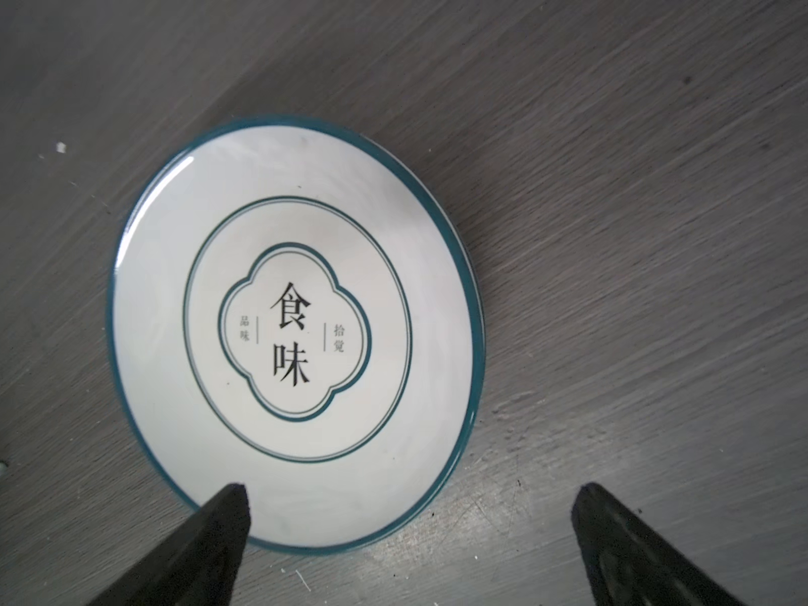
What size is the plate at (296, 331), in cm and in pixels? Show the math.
Physical span ≈ 19.8 cm
Edges: (266, 118), (326, 552)
Span in the image = √((326 − 266)² + (552 − 118)²) = 438 px
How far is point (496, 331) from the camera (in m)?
0.189
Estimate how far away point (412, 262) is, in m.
0.158
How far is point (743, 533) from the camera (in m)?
0.173
